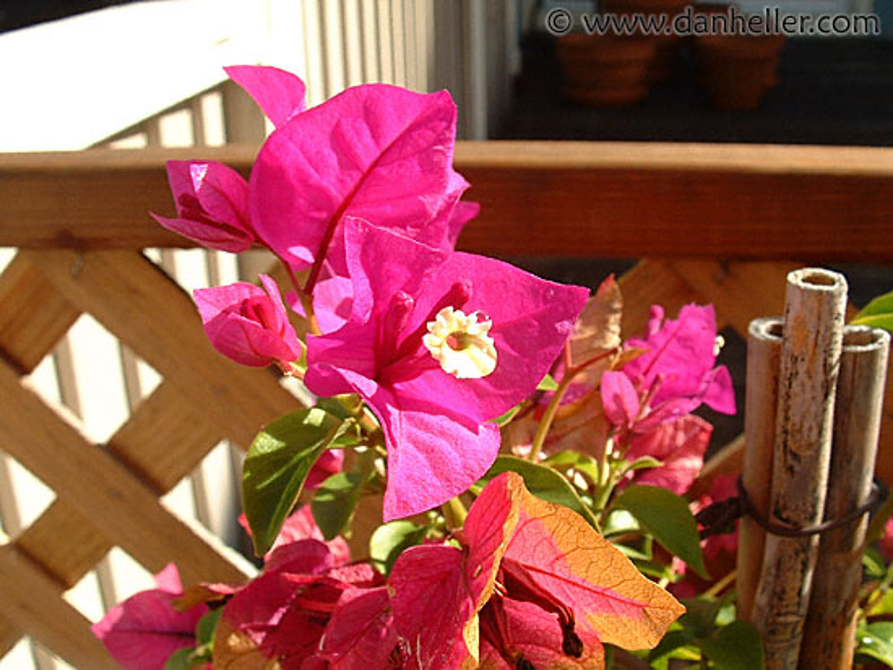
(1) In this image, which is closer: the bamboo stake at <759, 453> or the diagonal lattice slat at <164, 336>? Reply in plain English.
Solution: The bamboo stake is nearer.
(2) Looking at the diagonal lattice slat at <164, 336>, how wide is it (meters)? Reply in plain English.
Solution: About 0.037 m, judging by the image.
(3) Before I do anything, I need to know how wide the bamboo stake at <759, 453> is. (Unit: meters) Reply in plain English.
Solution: Just about 0.010 m.
